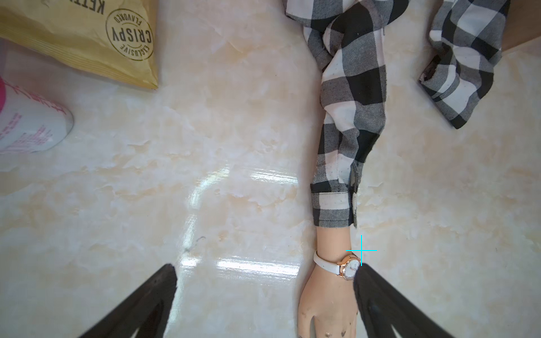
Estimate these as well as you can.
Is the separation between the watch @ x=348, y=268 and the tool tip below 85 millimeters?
No.
